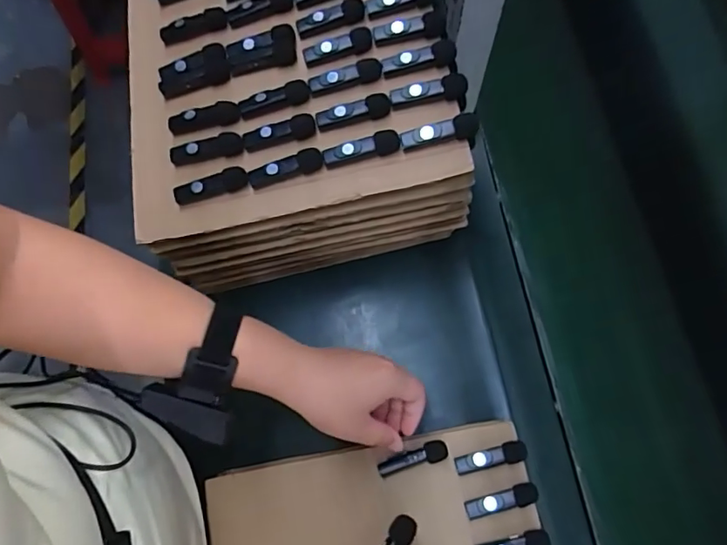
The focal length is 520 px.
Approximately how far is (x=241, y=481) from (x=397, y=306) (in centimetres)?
24.2

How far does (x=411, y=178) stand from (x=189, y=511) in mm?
344

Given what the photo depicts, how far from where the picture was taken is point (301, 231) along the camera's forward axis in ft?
1.56

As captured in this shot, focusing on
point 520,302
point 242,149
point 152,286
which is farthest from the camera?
point 520,302

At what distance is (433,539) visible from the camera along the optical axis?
453 millimetres

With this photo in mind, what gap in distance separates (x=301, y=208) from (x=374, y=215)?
7.0cm

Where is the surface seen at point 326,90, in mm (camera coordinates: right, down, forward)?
(-33, -161, 456)

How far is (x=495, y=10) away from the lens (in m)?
0.47

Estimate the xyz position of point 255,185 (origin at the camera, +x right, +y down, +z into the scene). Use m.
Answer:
(-0.092, -0.075, 0.442)

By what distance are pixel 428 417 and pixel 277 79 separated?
0.36 metres

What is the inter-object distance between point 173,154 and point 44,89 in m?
1.44

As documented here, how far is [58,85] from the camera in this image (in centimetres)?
154.2

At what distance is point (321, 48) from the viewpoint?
0.45 metres

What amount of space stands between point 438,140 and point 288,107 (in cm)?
14.0

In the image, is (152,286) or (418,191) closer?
(152,286)

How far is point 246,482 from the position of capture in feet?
1.61

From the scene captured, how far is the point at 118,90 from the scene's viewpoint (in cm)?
149.1

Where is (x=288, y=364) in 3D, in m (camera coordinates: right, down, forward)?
(-0.056, 0.069, 0.387)

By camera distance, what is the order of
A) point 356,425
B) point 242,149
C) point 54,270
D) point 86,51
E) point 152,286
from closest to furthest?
point 54,270 → point 152,286 → point 356,425 → point 242,149 → point 86,51

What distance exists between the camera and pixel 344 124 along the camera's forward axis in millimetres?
443

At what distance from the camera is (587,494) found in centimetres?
51.7

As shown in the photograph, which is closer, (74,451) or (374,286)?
(74,451)

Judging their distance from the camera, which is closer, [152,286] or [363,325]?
[152,286]
